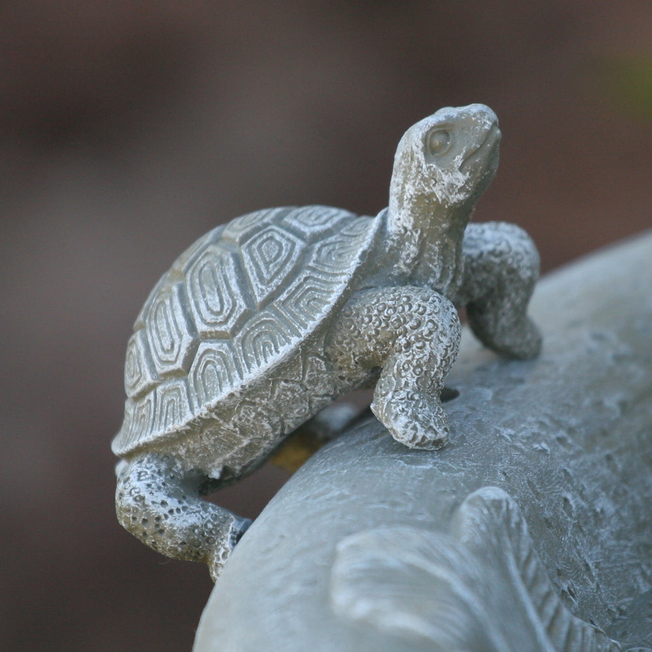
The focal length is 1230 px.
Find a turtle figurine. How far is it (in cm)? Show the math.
Location: (315, 329)
Edges: (116, 492), (497, 163)
Apparent span = sqrt((497 - 116)^2 + (492 - 163)^2) = 503 px
Real span ≈ 8.0 cm
Distance = focal length * real span / apparent span = 1230 * 8.0 / 503 = 19.6 cm
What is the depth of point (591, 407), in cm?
22.7
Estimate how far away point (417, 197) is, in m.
0.198
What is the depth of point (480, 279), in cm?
21.8
